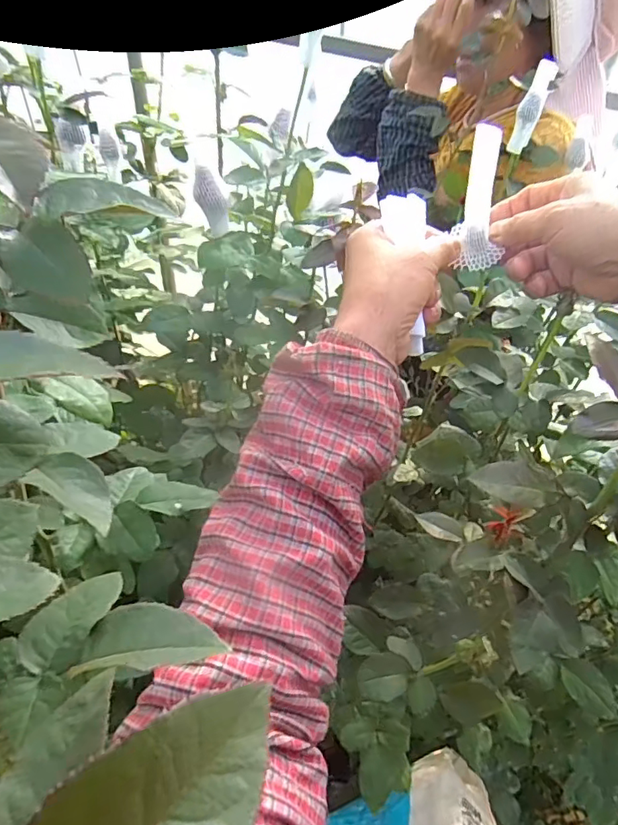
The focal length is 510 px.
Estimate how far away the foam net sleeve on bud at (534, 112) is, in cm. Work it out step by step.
Endpoints: (553, 60), (510, 153)
Physical span ~ 12.9 cm
Span in the image = sqrt((553 - 510)**2 + (153 - 60)**2) = 102 px
Distance = focal length * physical span / span in the image = 510 * 12.9 / 102 = 64.5 cm
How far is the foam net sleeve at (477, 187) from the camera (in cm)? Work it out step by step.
Endpoints: (476, 124), (476, 271)
Physical span ~ 10.7 cm
Span in the image = 271 - 124 = 147 px
Distance = focal length * physical span / span in the image = 510 * 10.7 / 147 = 37.1 cm
